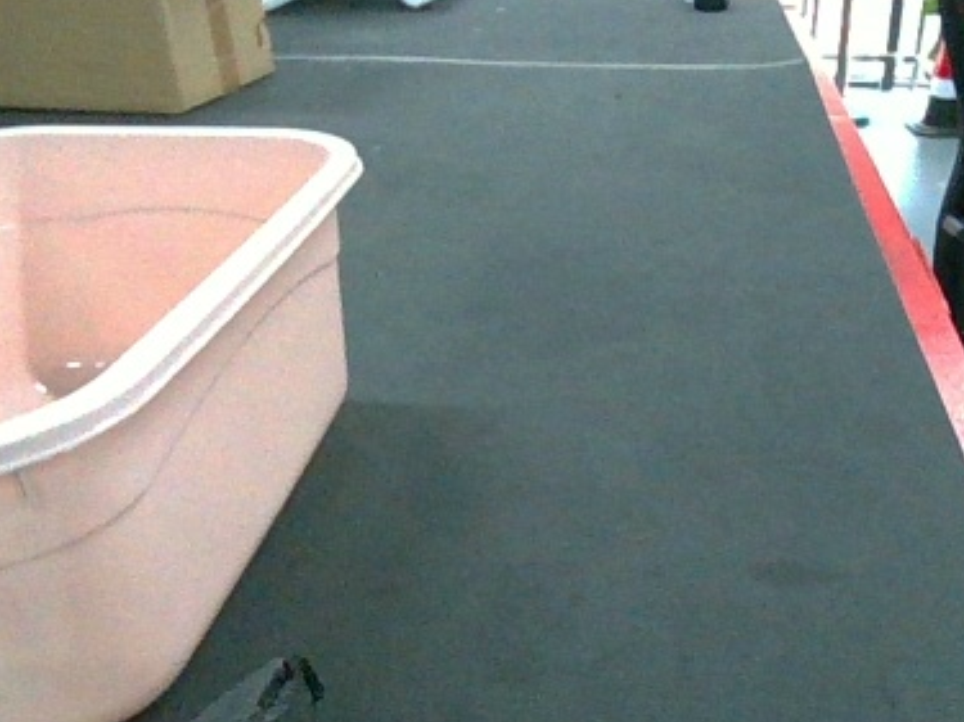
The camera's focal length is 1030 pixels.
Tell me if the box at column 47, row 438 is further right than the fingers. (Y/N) N
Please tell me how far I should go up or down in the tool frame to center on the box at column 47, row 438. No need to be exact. 6 cm down
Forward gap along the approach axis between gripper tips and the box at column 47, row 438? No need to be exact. 16 cm
